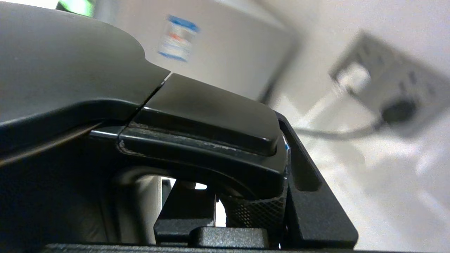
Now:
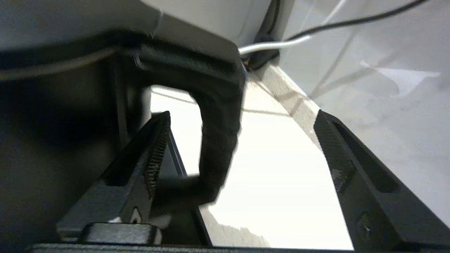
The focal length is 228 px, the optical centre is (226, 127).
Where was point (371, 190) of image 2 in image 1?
on the gripper
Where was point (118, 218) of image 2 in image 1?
on the gripper
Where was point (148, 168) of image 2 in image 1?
on the gripper
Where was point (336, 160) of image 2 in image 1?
on the gripper
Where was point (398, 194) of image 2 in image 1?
on the gripper
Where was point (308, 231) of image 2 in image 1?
out of view
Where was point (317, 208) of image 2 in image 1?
out of view
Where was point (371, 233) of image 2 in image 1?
on the gripper
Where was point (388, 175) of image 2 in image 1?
on the gripper
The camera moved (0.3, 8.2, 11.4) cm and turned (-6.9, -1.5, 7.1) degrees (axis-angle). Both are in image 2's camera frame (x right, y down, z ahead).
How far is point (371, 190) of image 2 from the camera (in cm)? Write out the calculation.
Match in image 1: it moves with the camera, so can't triangulate
Depth by eye ≈ 7.4 cm
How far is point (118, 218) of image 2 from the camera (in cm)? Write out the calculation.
Match in image 1: it moves with the camera, so can't triangulate
Depth by eye ≈ 6.2 cm
